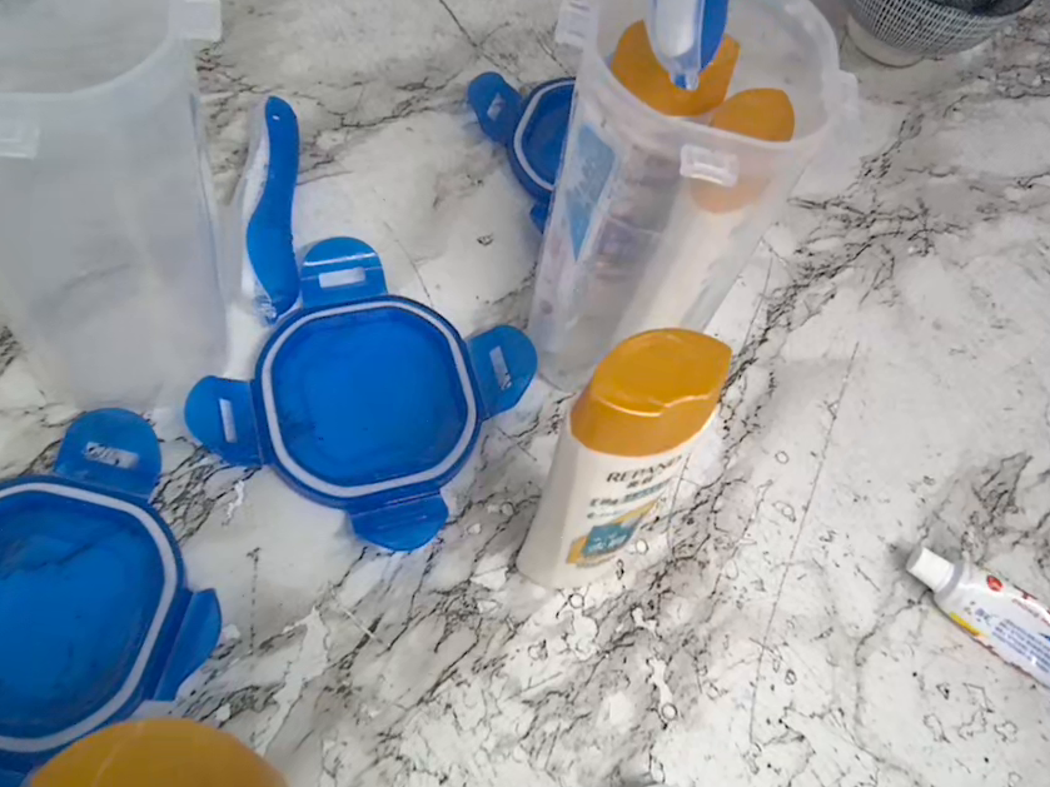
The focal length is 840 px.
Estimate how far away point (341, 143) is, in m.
0.375
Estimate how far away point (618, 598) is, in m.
0.299
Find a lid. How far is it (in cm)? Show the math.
Location: (651, 396)
Endpoints: (620, 455), (683, 330)
Apparent size = √((683 - 620)² + (455 - 330)²) = 140 px
Physical size ≈ 3.4 cm
Depth = focal length × physical size / apparent size = 840 × 3.4 / 140 = 20.4 cm
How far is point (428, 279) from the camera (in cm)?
34.9
